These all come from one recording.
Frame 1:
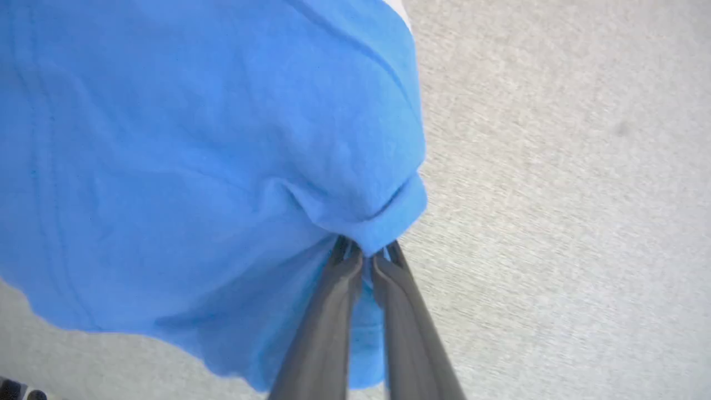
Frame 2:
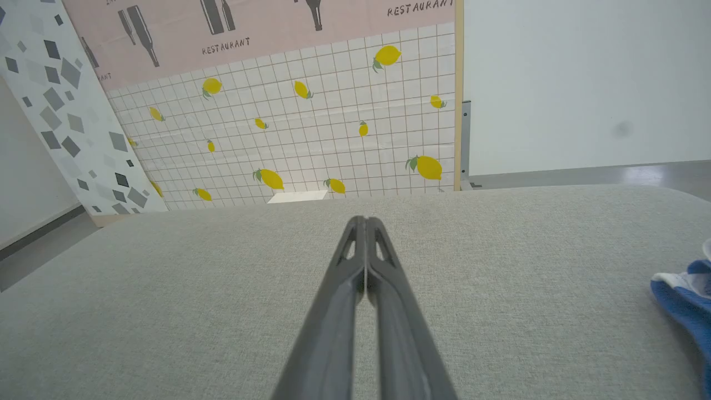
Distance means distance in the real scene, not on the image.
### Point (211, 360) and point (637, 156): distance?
1351 mm.

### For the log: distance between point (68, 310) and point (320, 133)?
745 mm.

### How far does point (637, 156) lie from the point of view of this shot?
929 mm.

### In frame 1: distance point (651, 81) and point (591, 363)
183 mm.

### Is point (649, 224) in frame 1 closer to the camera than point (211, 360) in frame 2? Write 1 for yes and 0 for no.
1

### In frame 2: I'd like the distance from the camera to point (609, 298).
219 mm.

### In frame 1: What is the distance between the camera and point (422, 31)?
136 mm.

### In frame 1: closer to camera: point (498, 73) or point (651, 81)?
Point (498, 73).

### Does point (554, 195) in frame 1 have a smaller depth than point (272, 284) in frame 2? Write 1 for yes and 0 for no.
1

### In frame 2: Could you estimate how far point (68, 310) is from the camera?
317 mm.

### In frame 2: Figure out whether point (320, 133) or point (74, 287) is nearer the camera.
Point (74, 287).

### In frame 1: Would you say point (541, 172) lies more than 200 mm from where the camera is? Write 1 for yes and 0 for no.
0

